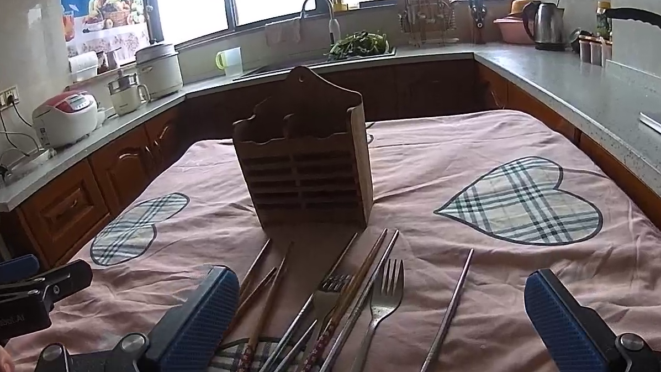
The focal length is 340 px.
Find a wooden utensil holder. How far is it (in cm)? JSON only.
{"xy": [301, 149], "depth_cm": 36.0}
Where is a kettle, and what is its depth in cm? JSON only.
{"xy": [550, 37], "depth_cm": 129.7}
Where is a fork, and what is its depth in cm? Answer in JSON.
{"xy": [387, 294], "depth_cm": 28.8}
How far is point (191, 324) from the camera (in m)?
0.07
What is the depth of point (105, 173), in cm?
96.9
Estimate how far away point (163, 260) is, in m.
0.35
